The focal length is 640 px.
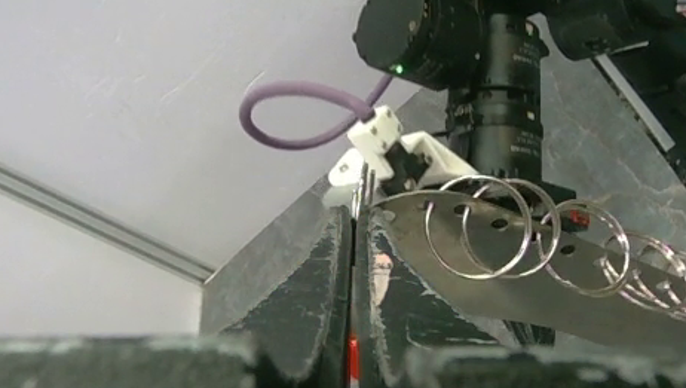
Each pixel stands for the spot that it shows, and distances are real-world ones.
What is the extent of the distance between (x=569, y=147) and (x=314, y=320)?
581 millimetres

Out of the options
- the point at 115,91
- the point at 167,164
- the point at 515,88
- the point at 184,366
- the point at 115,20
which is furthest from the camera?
the point at 167,164

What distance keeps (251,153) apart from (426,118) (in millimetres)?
287

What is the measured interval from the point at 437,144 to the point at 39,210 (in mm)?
821

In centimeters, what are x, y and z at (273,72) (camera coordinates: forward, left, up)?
(87.8, 9.5, 16.8)

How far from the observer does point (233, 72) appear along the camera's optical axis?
2.865 feet

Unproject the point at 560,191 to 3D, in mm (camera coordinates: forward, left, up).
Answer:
(369, -126, 2)

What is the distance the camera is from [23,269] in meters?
0.907

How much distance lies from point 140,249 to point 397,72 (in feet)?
2.672

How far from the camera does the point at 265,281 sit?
945 millimetres

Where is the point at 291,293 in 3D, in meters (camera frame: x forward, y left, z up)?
(0.098, 0.008, -0.015)

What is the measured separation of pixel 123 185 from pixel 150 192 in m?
0.041

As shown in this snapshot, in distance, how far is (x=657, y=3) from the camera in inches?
18.37

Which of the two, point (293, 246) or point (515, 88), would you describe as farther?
point (293, 246)

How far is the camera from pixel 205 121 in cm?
92.6

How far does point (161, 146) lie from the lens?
0.950 m

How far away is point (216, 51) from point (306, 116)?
0.163 meters

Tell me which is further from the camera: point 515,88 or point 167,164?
point 167,164

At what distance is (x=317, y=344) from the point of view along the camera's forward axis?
3.07 inches

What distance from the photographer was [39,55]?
0.835 m

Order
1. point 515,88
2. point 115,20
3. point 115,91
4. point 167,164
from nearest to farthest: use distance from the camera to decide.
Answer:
point 515,88
point 115,20
point 115,91
point 167,164

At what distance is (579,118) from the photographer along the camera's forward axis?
2.057ft
